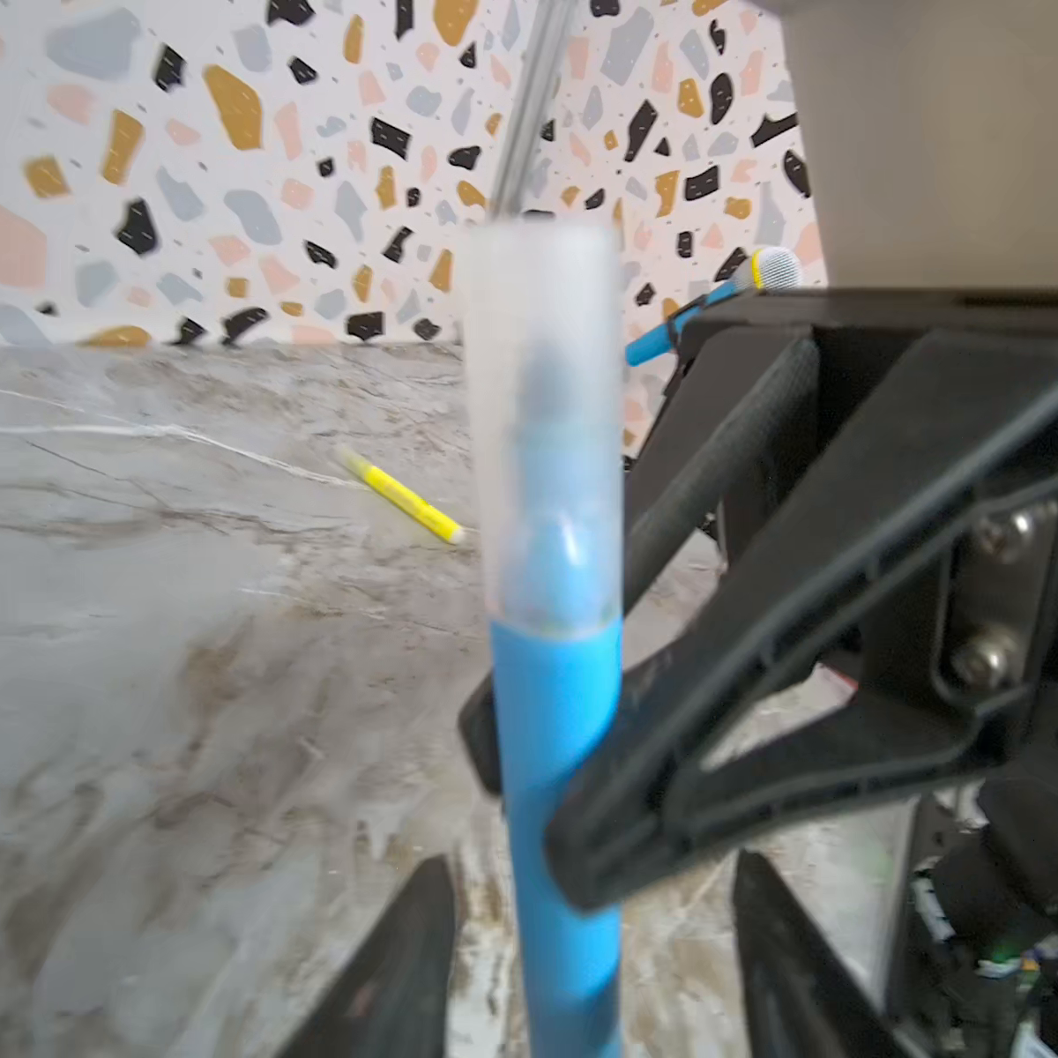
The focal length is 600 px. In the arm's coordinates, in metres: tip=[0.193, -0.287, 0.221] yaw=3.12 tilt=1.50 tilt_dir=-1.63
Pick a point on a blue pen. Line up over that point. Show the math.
Blue pen: at (559, 724)
Where the gripper would land: (603, 886)
Error right in the picture ≈ -0.022 m
Error up in the picture ≈ -0.008 m (measured parallel to the ground, though from here the point appears above the landing spot)
Picture right, in the arm's axes = (cos(yaw), sin(yaw)) = (cos(3.12), sin(3.12)) = (-1.000, 0.022)
Picture up, in the arm's axes = (-sin(yaw), cos(yaw)) = (-0.022, -1.000)
Move = error right × picture right + error up × picture up = -0.022 × (-1.000, 0.022) + (-0.008) × (-0.022, -1.000) = (0.022, 0.008) m
New position = tip + move = (0.193, -0.287) + (0.022, 0.008) = (0.215, -0.279) m
Length of the move = √(0.022² + 0.008²) = 0.023 m
Lined up to begin with (within 0.02 m)? 0.023 ≥ 0.02, so no
